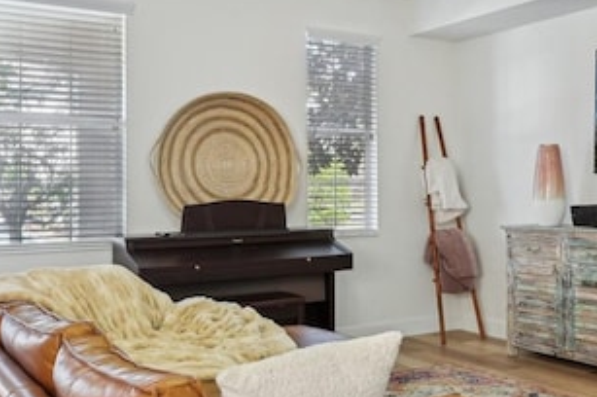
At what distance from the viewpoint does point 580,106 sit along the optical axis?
4978mm

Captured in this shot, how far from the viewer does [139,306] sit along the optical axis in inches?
151

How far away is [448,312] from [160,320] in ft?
9.95

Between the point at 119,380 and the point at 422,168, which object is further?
the point at 422,168

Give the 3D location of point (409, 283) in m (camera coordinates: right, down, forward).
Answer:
(0.91, 0.69, 5.96)

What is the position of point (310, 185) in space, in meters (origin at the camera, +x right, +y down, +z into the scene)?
(0.10, -0.10, 5.53)

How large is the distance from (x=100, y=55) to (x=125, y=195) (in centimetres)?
91

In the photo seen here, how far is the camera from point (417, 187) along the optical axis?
19.7 feet

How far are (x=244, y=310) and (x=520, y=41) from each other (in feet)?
10.2

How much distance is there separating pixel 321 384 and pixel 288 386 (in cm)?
8

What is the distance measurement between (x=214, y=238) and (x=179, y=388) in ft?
10.0

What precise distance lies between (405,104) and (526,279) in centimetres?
183

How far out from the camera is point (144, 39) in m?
4.93

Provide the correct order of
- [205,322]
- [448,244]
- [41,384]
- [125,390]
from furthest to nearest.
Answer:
1. [448,244]
2. [205,322]
3. [41,384]
4. [125,390]

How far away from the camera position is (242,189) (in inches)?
204

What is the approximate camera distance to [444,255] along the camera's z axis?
583 cm

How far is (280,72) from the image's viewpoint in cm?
540

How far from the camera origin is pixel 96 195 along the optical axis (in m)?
4.84

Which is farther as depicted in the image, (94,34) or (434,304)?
(434,304)

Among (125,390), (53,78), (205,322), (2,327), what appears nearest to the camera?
(125,390)

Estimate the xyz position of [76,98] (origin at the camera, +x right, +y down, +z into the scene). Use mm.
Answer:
(-1376, -634, 4780)

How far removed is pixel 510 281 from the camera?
5.01 meters

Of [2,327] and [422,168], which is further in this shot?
[422,168]
